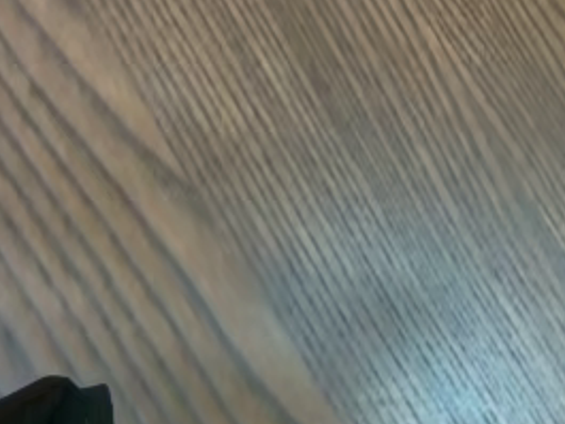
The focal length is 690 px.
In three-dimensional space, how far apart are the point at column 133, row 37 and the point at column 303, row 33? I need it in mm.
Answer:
approximately 51 mm
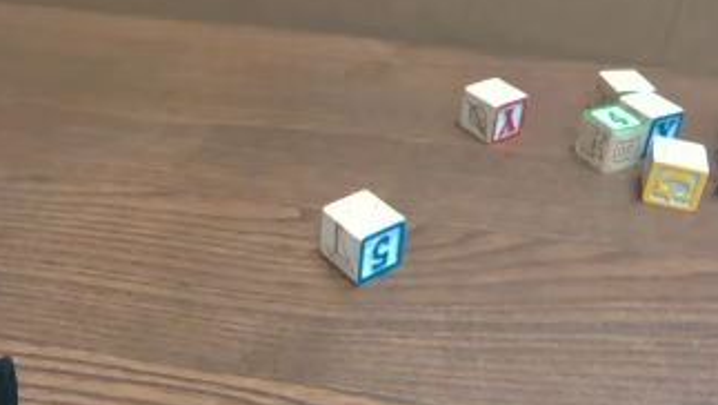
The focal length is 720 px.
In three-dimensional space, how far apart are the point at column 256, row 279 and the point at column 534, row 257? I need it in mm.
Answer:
approximately 145 mm
